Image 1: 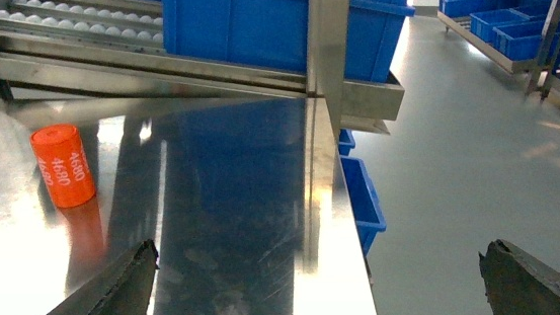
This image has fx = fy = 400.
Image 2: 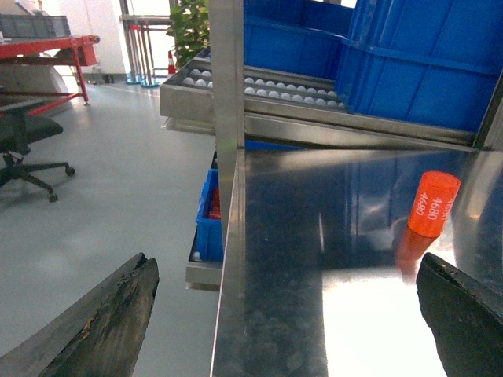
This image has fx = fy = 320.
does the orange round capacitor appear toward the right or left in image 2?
Right
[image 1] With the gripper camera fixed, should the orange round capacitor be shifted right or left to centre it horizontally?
Right
